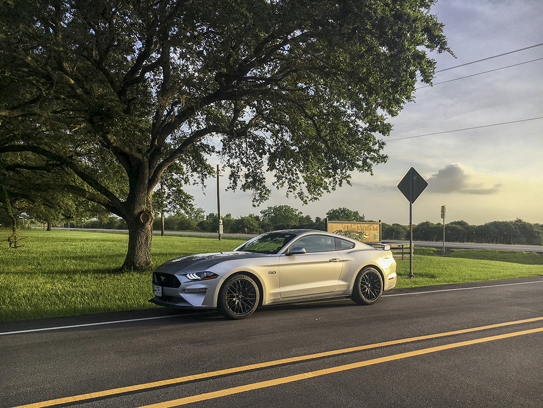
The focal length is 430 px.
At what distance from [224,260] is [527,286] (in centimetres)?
960

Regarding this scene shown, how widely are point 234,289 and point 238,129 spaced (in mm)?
9499

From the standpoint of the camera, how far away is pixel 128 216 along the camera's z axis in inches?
583

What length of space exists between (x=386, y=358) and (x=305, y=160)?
37.5ft

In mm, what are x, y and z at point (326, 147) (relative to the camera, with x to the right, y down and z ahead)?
(1913, -1968, 15102)

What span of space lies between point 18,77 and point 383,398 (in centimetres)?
1245

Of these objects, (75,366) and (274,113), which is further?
(274,113)

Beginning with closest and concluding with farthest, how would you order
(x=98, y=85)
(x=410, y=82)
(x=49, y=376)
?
(x=49, y=376) < (x=410, y=82) < (x=98, y=85)

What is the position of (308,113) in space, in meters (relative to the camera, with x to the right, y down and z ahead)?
(1.30, -3.18, 15.23)

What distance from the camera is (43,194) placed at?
16859 mm

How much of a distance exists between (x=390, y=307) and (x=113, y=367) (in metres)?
5.66

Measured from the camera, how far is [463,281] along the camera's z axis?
44.1 ft

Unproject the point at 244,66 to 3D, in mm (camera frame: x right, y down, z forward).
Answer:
(-804, -4131, 13008)

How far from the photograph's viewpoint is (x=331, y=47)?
11.0m

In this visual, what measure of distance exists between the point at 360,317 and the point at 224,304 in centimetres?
244

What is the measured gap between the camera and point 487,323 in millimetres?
7262

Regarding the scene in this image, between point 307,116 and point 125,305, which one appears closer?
point 125,305

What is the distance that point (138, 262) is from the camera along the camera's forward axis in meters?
14.7

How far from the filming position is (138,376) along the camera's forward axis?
4.52 metres

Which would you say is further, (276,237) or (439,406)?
(276,237)

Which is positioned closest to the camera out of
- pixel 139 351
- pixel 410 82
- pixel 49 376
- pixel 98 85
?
pixel 49 376

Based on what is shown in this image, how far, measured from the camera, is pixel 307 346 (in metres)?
5.69

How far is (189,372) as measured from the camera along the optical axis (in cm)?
466
